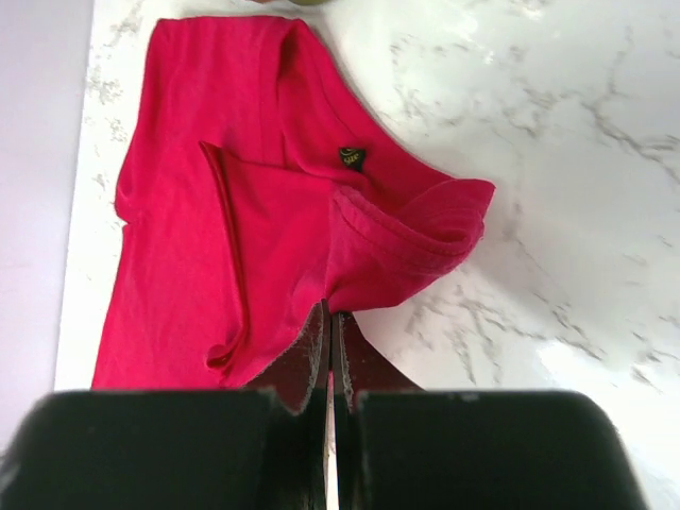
<question>Of point (143,219) and point (83,172), which one is farther from the camera?</question>
<answer>point (83,172)</answer>
<question>Tell me how far into the scene point (98,313) sits, measured from the camera.</question>
<answer>0.543 meters</answer>
<question>If you measured from the camera, would point (551,149) or point (157,325) be closer?</question>
<answer>point (551,149)</answer>
<question>What's the spatial distance between point (83,172) and point (551,149)?</question>
<answer>0.552 meters</answer>
<question>Estimate the extra distance from the camera to point (555,163) compared with point (213,435).</question>
<answer>0.122 meters</answer>
